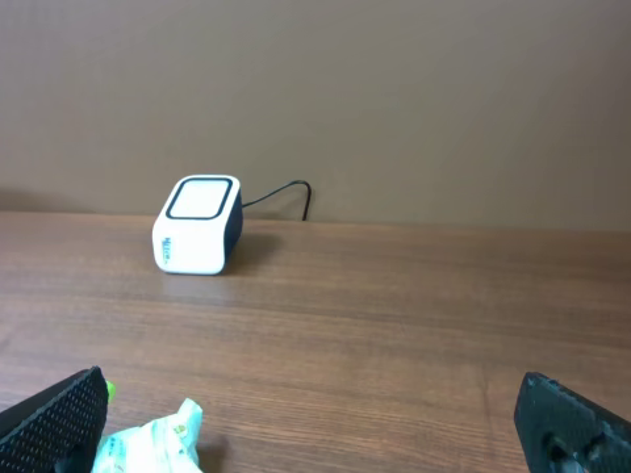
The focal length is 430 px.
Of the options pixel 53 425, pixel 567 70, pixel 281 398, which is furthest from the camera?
pixel 567 70

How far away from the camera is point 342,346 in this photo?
1.272 ft

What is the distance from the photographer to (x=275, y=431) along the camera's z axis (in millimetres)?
307

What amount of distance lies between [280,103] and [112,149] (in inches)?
11.06

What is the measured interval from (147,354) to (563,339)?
1.233ft

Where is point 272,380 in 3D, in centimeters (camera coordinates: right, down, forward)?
(-3.5, 11.9, 35.2)

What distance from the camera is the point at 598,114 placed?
0.518m

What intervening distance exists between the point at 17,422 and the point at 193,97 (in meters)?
0.587

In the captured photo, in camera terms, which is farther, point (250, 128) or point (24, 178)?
point (24, 178)

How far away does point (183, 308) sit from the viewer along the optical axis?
45.0 cm

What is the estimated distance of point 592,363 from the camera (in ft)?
1.173

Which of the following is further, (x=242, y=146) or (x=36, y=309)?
(x=242, y=146)

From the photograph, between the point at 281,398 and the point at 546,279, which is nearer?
the point at 281,398

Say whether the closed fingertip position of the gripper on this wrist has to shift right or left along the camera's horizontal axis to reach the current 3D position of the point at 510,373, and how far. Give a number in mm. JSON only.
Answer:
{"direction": "right", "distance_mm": 161}

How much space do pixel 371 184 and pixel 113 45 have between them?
0.407 metres

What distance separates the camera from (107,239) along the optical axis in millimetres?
607

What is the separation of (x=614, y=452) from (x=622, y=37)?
0.575 meters

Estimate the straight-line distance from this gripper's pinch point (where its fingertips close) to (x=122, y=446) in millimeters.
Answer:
225

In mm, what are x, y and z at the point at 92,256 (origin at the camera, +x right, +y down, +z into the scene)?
(-296, 27, 562)

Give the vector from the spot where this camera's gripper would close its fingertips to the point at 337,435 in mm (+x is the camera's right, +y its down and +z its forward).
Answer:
(16, 107, 208)

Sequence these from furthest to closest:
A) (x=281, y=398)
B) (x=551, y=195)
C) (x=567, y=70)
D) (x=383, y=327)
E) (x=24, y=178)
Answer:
1. (x=24, y=178)
2. (x=551, y=195)
3. (x=567, y=70)
4. (x=383, y=327)
5. (x=281, y=398)

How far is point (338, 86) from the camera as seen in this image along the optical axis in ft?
1.824

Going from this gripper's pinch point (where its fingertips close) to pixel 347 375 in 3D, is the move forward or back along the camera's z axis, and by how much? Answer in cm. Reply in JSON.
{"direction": "forward", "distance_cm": 26.0}

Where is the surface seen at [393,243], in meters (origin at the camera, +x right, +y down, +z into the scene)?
(0.103, 0.009, 0.566)

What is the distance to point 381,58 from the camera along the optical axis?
0.532 metres

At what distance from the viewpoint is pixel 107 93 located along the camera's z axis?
2.019 ft

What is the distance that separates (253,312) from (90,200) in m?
0.431
